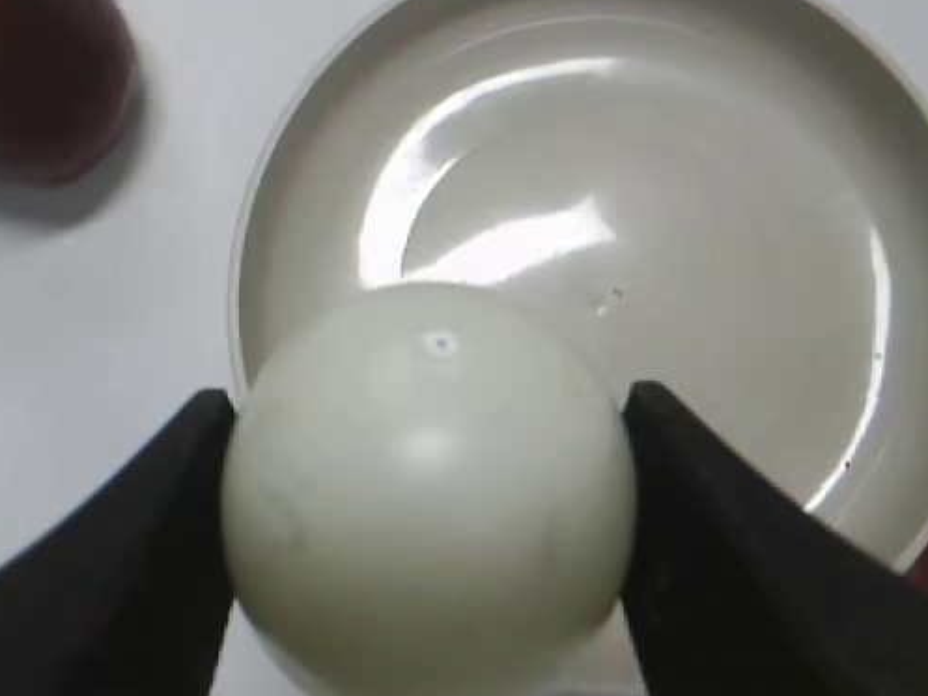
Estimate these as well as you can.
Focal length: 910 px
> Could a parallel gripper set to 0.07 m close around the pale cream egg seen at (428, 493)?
Yes.
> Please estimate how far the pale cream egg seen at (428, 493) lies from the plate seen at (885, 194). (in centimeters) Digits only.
21.4
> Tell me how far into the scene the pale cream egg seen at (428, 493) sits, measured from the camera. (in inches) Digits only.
3.6
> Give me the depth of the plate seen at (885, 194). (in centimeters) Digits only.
26.0
